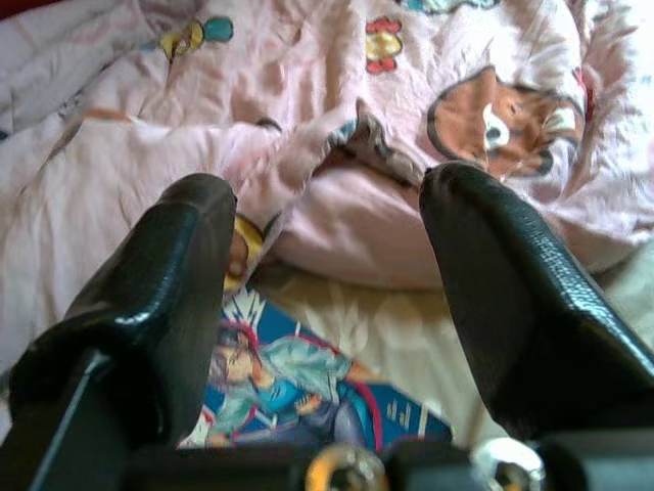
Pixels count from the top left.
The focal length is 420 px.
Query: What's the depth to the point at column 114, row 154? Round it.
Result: That's 33 centimeters.
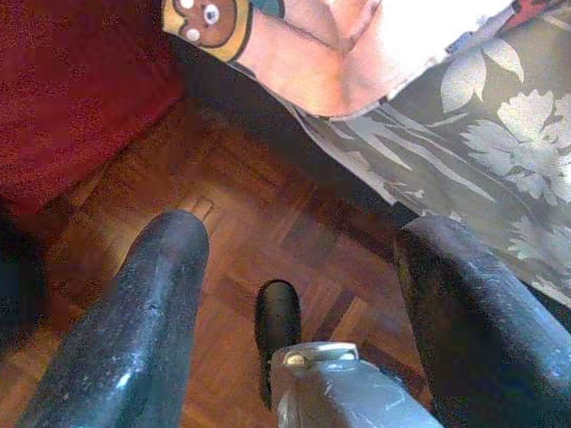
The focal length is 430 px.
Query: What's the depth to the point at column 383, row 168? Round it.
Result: That's 47 centimeters.
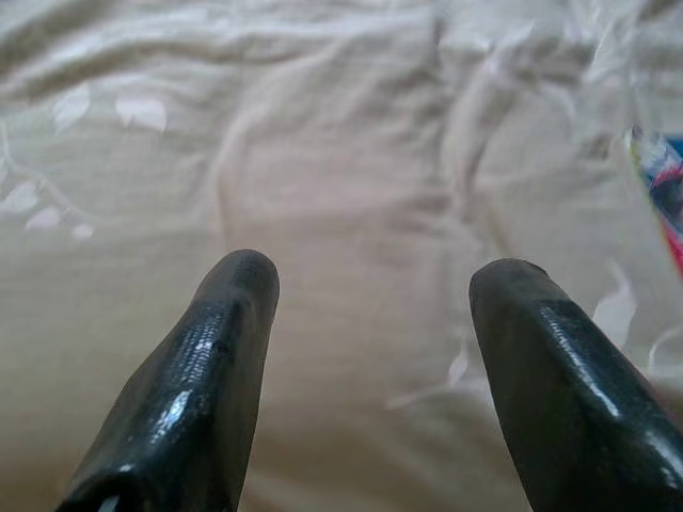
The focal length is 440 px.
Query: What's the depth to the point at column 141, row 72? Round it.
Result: That's 28 centimeters.
